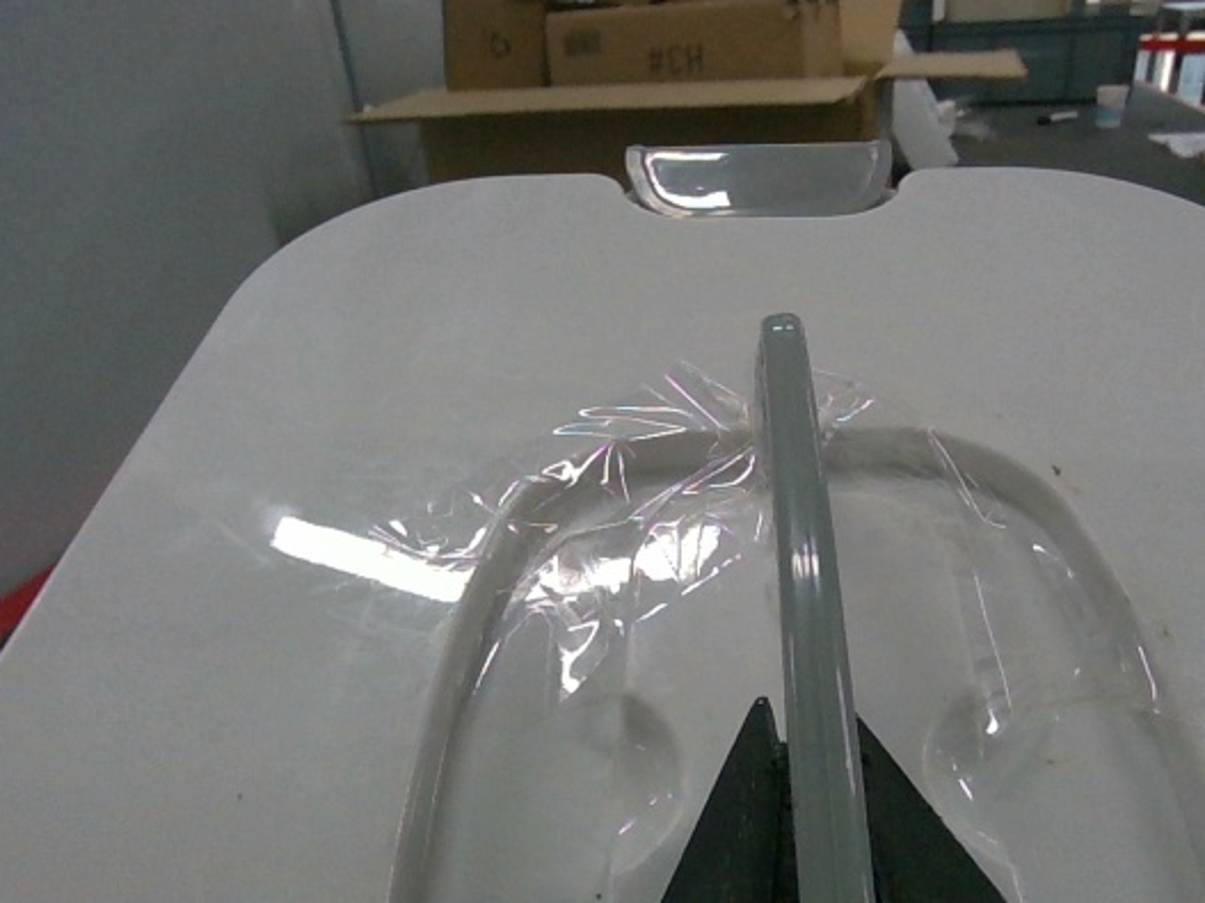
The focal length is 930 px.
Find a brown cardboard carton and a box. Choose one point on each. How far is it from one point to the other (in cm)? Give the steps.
Brown cardboard carton: pixel (495, 30), depth ≈ 92.4 cm
Box: pixel (783, 35), depth ≈ 85.4 cm
Offset across the image ≈ 28.6 cm
Depth offset = 92.4 - 85.4 = 7.0 cm
Distance = √(offset across the image² + depth offset²) = √(28.6² + 7.0²) = 29.4 cm
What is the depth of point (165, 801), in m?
0.118
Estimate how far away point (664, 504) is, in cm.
14.7
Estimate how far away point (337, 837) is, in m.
0.112
